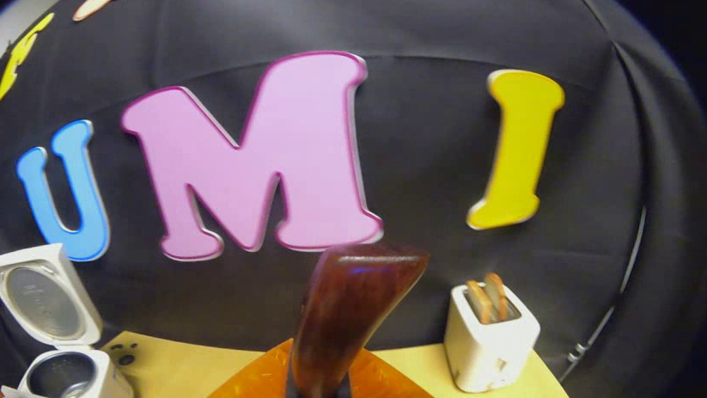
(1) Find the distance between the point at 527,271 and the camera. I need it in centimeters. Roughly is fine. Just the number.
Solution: 46
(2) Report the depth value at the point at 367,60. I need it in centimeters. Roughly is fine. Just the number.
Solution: 32
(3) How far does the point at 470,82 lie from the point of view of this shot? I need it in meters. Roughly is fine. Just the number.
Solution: 0.34
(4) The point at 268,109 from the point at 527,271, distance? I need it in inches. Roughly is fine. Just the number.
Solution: 22
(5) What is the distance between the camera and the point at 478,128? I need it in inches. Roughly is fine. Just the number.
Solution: 14
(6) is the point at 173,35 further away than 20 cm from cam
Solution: yes
